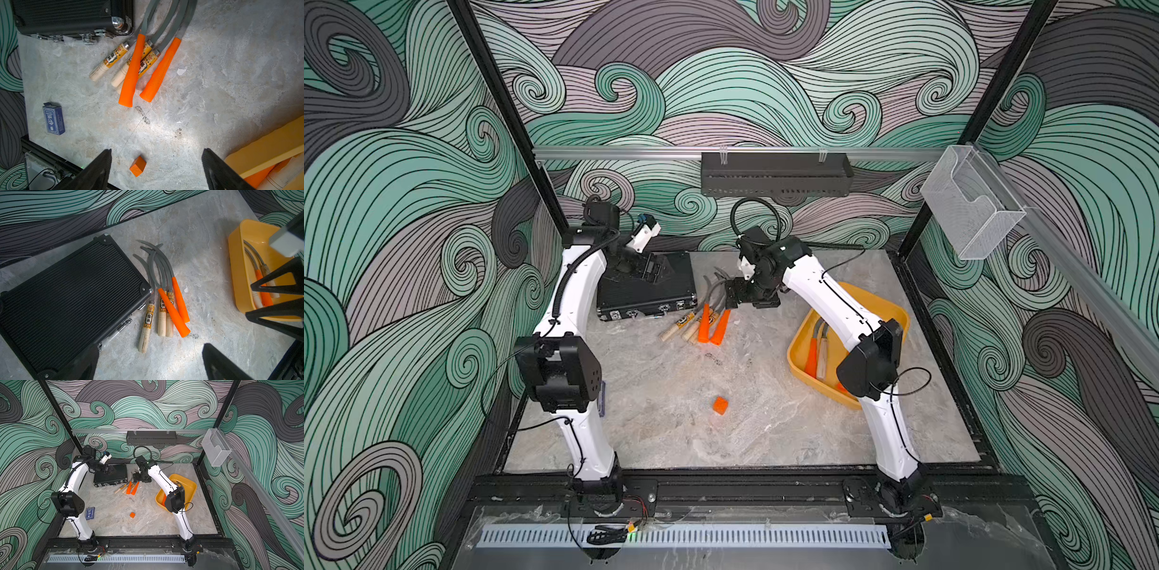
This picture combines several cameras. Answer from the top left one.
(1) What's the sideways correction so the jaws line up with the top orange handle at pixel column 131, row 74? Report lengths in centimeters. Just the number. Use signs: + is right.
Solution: -4.9
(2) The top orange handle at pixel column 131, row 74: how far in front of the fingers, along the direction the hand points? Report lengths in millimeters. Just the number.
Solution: 151
